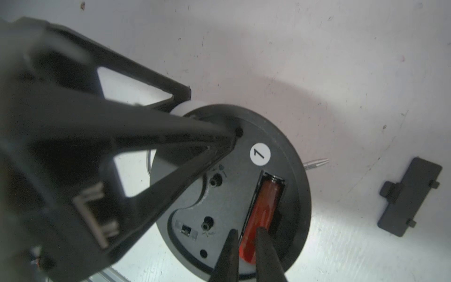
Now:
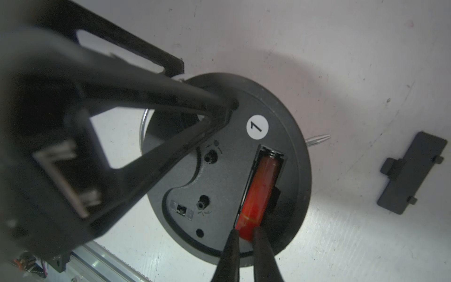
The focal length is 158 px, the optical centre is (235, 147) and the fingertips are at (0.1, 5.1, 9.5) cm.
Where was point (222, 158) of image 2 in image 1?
[226, 182]
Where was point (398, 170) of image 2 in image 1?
[396, 193]
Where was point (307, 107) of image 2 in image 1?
[307, 132]
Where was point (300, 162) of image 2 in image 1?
[300, 187]
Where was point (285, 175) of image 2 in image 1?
[286, 200]
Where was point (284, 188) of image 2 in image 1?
[285, 212]
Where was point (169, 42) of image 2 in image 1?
[177, 68]
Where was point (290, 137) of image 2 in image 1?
[290, 165]
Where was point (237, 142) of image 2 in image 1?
[241, 167]
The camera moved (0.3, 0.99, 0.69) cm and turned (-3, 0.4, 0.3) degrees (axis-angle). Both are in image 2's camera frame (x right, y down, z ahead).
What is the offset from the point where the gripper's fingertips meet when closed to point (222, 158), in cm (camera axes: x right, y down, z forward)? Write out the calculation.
Match in image 1: (226, 182)
Lens distortion: small, but non-square pixels can throw off triangulation
Depth ≈ 10.2 cm
Right of the camera = (x − centre x) × depth / focal length = (222 − 235) × 10.2 / 158 = -0.8 cm
Down from the camera = (y − centre y) × depth / focal length = (158 − 147) × 10.2 / 158 = 0.7 cm
Offset = (right, down, depth) − fingertips = (-0.8, 0.7, 10.2) − (0.1, 5.1, 9.5) = (-0.9, -4.4, 0.7) cm
Would the fingertips close on that exact spot? no
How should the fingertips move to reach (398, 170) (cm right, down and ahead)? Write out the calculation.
Match in image 1: (396, 193)
Lens distortion: small, but non-square pixels can throw off triangulation
Depth ≈ 11.1 cm
Right of the camera = (x − centre x) × depth / focal length = (398 − 235) × 11.1 / 158 = 11.5 cm
Down from the camera = (y − centre y) × depth / focal length = (170 − 147) × 11.1 / 158 = 1.6 cm
Offset = (right, down, depth) − fingertips = (11.5, 1.6, 11.1) − (0.1, 5.1, 9.5) = (11.4, -3.5, 1.6) cm
Would the fingertips close on that exact spot? no
